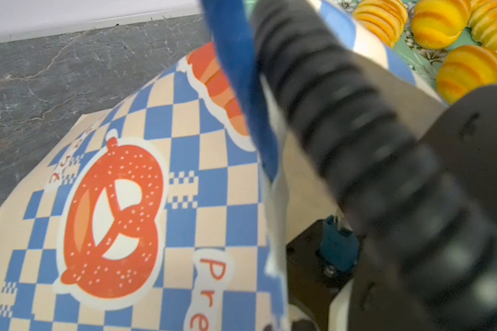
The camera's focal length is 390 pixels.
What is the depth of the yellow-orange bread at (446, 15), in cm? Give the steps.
Actual size ≈ 7.7 cm
Opposite edges: (411, 29), (470, 7)
Size in the image = √((470 − 411)² + (29 − 7)²) = 63 px
Depth = focal length × actual size / size in the image = 390 × 7.7 / 63 = 47.7 cm
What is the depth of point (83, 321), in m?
0.149
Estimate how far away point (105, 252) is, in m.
0.154
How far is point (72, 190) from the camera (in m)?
0.171
